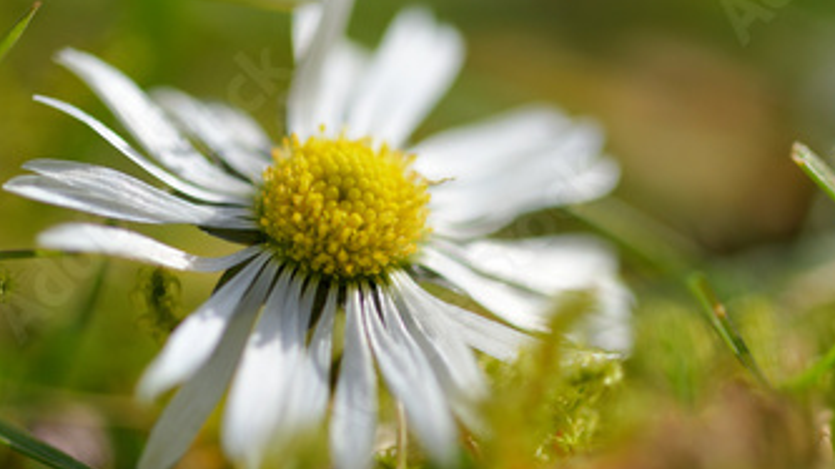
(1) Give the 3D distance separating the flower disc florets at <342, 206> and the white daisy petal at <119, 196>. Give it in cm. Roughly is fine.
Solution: 1 cm
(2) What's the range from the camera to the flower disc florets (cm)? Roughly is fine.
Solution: 7 cm
